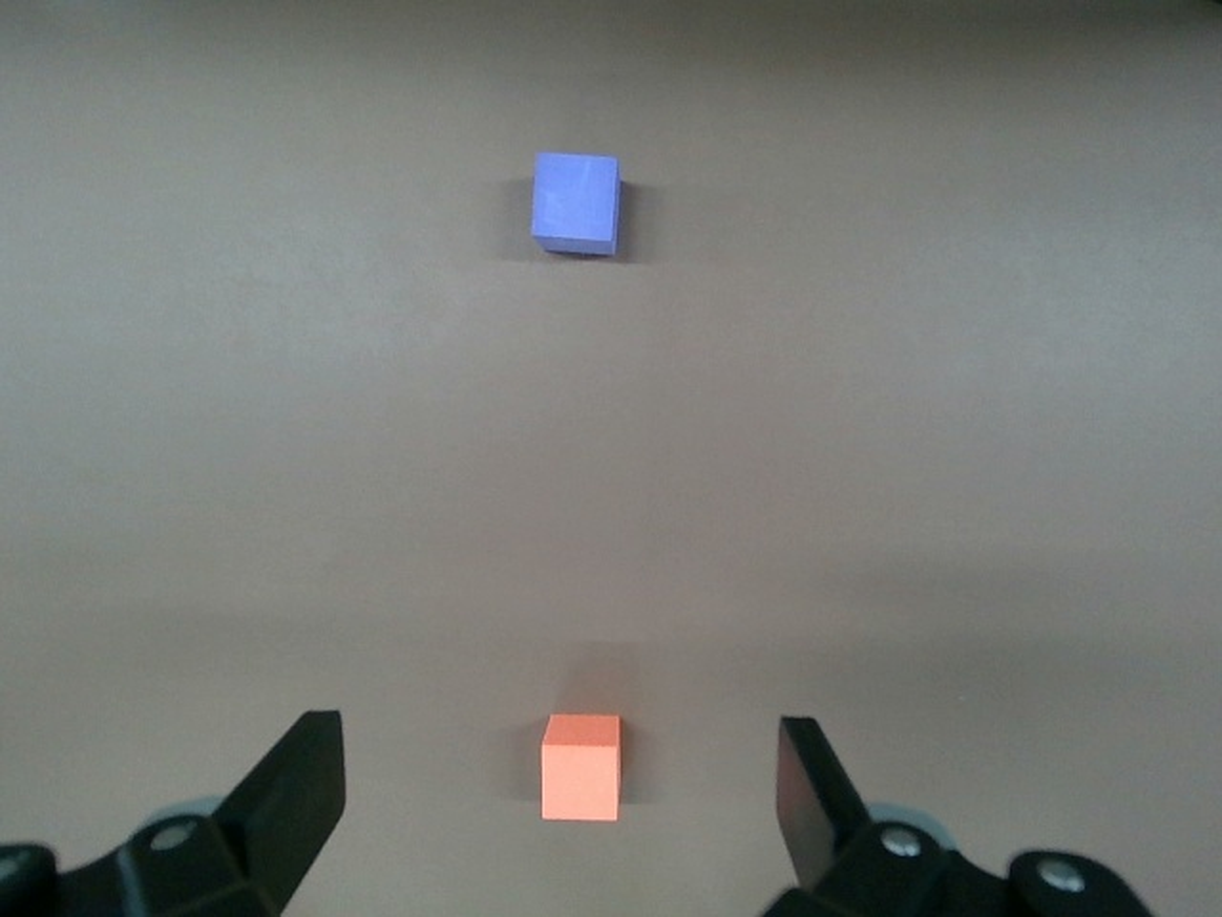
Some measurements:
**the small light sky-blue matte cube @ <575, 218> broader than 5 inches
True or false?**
False.

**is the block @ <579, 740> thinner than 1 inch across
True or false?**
False.

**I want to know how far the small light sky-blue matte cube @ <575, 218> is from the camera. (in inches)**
21.4 inches.

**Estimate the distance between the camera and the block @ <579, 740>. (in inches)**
23.8 inches.

